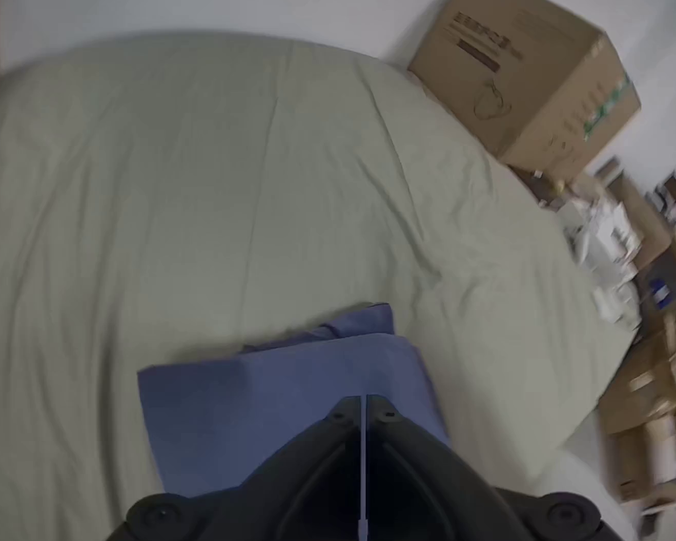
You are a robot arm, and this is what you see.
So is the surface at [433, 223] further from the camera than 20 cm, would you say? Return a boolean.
true

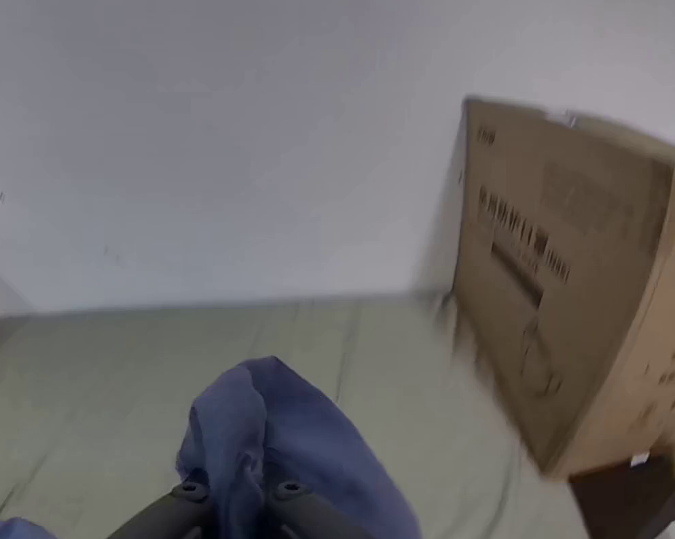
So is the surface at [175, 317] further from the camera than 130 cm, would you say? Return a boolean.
false

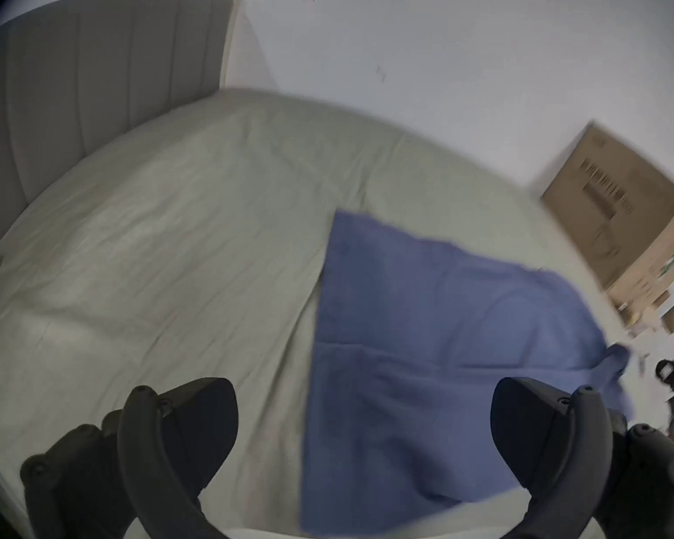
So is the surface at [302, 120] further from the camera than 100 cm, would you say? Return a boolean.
false

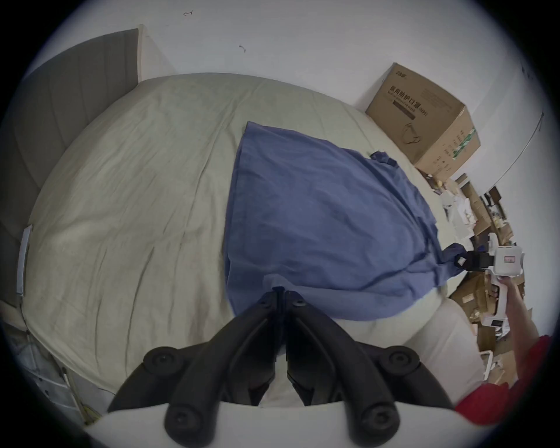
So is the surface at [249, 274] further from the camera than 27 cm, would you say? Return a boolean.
false

